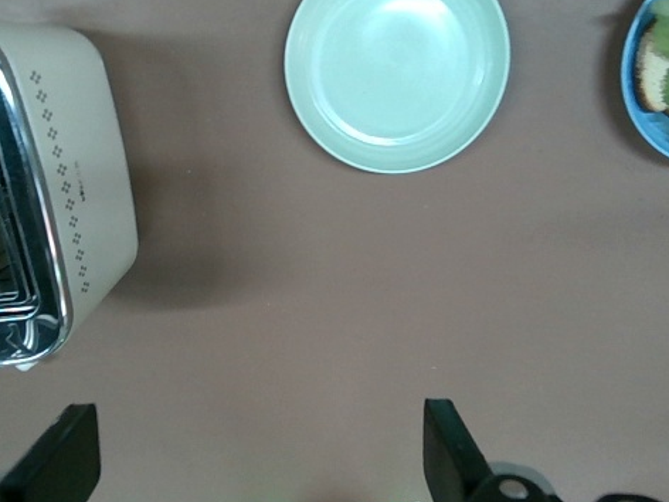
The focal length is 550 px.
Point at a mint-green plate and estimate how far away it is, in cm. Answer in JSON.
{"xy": [397, 47], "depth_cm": 49.8}
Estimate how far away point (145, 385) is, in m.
0.611
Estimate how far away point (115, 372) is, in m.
0.607
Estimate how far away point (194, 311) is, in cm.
58.4
